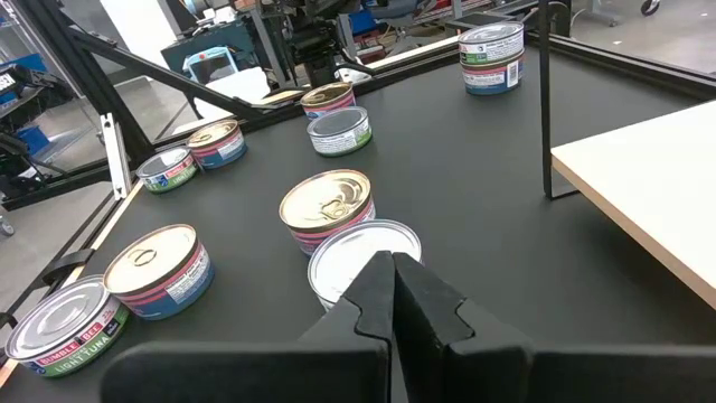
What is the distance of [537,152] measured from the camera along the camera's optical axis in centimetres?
36.9

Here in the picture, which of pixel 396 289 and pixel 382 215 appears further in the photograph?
pixel 382 215

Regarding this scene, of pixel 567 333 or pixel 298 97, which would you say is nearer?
pixel 567 333

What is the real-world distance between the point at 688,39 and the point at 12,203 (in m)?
3.273

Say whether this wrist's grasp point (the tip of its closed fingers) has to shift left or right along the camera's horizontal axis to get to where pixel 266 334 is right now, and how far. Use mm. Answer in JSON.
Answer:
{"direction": "left", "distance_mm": 82}

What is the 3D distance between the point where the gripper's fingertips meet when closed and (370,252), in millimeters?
163

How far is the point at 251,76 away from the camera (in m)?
2.343

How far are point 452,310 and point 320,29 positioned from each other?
606mm

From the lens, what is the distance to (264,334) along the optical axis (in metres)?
0.277

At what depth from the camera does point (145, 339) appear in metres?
0.306

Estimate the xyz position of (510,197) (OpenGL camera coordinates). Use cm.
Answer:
(13.5, 0.5, -32.6)

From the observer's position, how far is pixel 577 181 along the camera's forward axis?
10.00 inches

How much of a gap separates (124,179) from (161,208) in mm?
146

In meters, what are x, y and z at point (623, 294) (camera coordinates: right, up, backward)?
(0.164, -0.057, -0.224)

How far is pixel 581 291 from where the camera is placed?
234mm

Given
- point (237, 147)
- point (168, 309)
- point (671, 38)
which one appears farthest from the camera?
point (671, 38)

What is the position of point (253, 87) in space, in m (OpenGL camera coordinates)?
(-0.668, 0.724, -2.268)

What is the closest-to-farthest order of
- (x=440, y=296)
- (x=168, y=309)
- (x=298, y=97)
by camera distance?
(x=440, y=296) → (x=168, y=309) → (x=298, y=97)

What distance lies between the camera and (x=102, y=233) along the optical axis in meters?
0.494

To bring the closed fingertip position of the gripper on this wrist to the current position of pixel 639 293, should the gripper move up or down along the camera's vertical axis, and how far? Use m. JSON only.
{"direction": "down", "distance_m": 0.037}

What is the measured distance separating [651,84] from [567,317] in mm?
346

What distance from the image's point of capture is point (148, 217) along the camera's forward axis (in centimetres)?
49.4

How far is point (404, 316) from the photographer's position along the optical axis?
0.082m

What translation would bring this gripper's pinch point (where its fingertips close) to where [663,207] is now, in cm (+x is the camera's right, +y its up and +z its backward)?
(16.9, 1.6, -10.3)

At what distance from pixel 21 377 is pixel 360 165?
0.378 m

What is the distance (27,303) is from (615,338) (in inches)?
22.14

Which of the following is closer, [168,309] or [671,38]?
[168,309]
